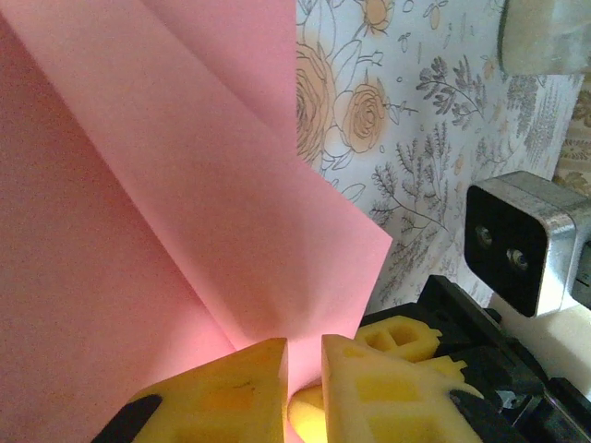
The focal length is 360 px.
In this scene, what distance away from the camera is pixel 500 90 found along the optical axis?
0.26 metres

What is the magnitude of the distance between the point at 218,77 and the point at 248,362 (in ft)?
0.22

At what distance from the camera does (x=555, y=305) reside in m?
0.12

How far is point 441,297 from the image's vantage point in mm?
173

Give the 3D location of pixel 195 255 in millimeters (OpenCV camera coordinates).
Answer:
(-26, 8, 89)

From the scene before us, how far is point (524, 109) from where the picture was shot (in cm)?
32.2

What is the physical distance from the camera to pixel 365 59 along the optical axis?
0.13m

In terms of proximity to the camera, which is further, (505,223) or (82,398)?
(505,223)

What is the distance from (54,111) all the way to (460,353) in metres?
0.15

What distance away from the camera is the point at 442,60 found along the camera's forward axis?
0.582 feet

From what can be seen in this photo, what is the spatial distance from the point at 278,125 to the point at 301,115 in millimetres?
11

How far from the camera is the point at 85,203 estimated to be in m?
0.07

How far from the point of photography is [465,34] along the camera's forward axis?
0.19 metres

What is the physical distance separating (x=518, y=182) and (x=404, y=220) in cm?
6.8

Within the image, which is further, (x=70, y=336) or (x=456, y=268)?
(x=456, y=268)

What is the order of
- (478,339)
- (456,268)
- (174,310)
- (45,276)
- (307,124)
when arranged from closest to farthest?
1. (45,276)
2. (174,310)
3. (307,124)
4. (478,339)
5. (456,268)

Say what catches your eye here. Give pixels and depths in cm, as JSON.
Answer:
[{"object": "paper", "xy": [185, 230], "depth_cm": 8.6}]

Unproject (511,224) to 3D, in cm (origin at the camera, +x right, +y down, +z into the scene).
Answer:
(7.3, 0.1, 12.3)
